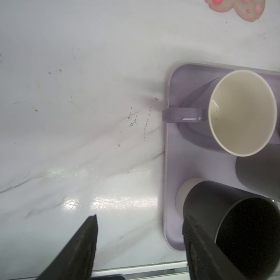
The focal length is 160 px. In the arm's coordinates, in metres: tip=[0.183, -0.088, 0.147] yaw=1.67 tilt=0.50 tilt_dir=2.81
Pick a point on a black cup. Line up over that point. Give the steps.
Black cup: at (246, 230)
Spot straight below the gripper: (120, 172)
Error right in the image ≈ 0.153 m
Error up in the image ≈ -0.062 m
Image right, in the arm's axes = (cos(yaw), sin(yaw)) = (cos(1.67), sin(1.67)) = (-0.099, 0.995)
Image up, in the arm's axes = (-sin(yaw), cos(yaw)) = (-0.995, -0.099)
Move = error right × image right + error up × image up = 0.153 × (-0.099, 0.995) + (-0.062) × (-0.995, -0.099) = (0.047, 0.158) m
Target = tip + move = (0.183, -0.088) + (0.047, 0.158) = (0.230, 0.070) m
Distance to move = √(0.047² + 0.158²) = 0.165 m
Lined up to begin with (within 0.02 m)? 0.165 ≥ 0.02, so no
